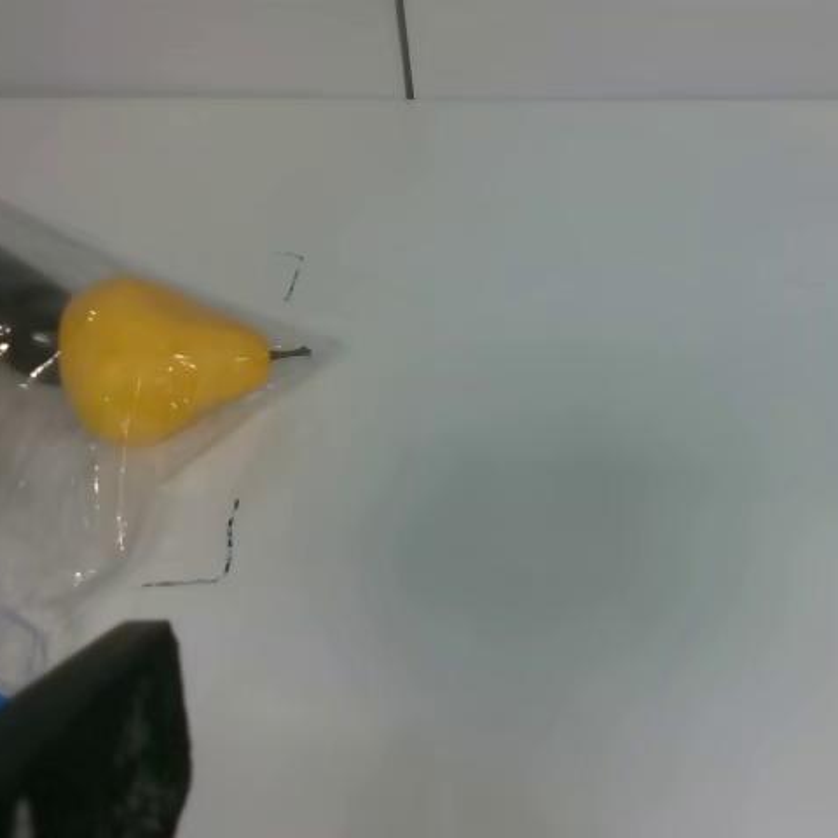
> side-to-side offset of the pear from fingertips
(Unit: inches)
left: 6.8 inches
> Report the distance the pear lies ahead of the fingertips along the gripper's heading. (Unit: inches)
13.5 inches
